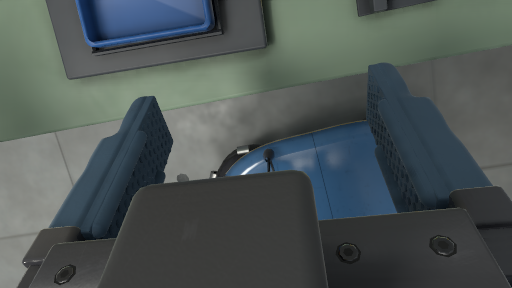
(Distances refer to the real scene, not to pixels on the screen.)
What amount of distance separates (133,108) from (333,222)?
0.106 meters

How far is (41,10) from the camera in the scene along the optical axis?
23.4cm

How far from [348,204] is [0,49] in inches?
28.64

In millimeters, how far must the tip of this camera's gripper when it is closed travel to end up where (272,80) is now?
79

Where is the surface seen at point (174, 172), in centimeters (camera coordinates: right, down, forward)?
(-27.1, 9.5, 112.3)

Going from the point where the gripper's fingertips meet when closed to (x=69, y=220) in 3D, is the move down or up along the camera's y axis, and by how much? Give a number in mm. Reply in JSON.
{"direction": "down", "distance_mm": 40}

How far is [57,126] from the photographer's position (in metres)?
0.254

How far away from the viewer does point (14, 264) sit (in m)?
1.278

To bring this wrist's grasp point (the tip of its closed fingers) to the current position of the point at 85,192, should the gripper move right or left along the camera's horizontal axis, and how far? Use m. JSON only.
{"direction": "left", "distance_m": 0.058}

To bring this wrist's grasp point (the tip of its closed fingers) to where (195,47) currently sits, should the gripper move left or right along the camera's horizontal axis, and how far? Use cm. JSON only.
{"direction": "left", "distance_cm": 4.2}

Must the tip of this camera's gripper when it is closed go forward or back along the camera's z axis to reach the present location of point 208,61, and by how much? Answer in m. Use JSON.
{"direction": "forward", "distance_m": 0.075}

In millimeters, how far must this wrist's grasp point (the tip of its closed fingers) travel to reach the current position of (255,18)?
81

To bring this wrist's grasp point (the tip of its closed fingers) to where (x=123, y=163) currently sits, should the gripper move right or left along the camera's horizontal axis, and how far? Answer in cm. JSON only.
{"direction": "left", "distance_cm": 5.0}

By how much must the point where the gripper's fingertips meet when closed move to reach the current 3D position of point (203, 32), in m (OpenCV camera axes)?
(-0.036, -0.052, 0.054)

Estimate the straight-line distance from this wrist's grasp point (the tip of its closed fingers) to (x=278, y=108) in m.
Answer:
0.888

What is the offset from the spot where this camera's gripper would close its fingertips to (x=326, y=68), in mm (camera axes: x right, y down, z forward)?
(44, -33, 69)

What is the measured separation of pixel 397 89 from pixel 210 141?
981 millimetres

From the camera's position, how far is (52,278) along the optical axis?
7.4cm

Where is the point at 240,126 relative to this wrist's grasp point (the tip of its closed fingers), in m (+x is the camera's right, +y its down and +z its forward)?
(-0.052, -0.038, 0.906)

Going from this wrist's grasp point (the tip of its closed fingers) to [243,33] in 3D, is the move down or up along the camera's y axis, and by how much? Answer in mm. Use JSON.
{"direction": "up", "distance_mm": 52}
